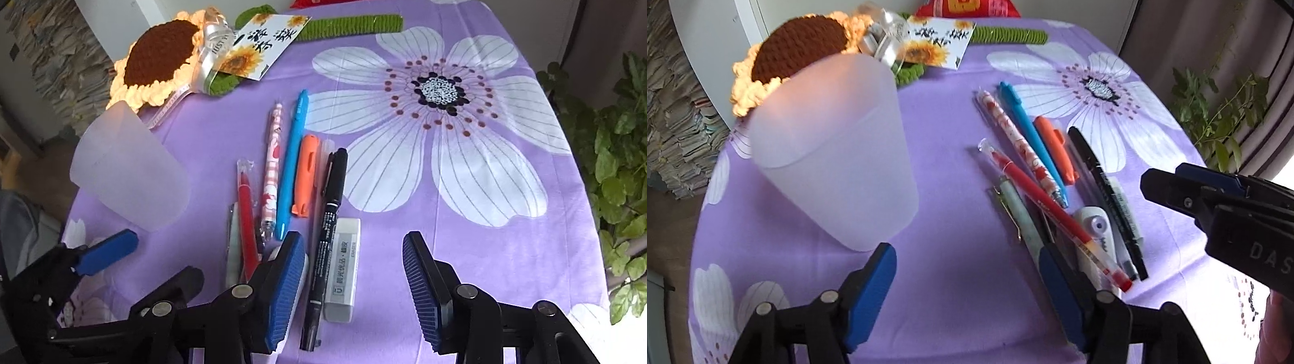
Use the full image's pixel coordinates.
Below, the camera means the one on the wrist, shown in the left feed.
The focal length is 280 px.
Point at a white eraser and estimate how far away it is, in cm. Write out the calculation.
Location: (344, 269)
Opposite edges: (329, 269), (357, 272)
Apparent size = √((357 − 329)² + (272 − 269)²) = 28 px
True size ≈ 1.6 cm
Depth = focal length × true size ÷ apparent size = 280 × 1.6 ÷ 28 = 16.0 cm
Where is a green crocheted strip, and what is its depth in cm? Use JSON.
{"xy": [351, 27], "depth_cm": 29.7}
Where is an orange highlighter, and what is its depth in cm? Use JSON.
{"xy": [306, 174], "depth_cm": 19.8}
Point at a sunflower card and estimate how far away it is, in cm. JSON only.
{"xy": [260, 47], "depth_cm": 28.2}
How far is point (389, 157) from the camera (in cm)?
20.8
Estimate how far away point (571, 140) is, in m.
0.40
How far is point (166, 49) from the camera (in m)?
0.28
